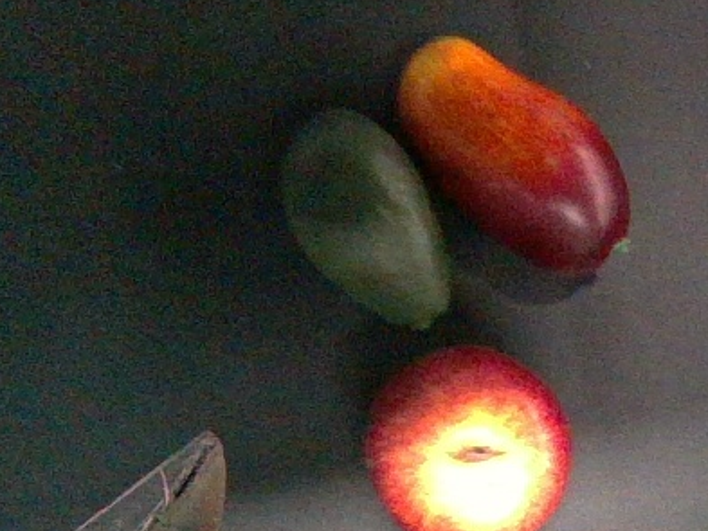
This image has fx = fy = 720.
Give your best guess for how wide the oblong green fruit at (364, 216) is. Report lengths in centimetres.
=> 6cm
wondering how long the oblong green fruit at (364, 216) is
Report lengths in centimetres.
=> 10cm
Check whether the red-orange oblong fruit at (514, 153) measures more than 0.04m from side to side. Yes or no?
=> yes
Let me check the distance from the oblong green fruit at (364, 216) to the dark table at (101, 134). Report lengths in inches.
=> 6in
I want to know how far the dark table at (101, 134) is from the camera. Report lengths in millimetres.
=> 336mm
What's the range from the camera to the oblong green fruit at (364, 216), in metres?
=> 0.29m
